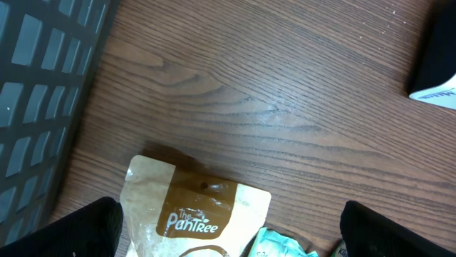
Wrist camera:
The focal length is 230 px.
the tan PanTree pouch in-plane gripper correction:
Left by 3 cm and down by 10 cm.
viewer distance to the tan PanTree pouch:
23 cm.
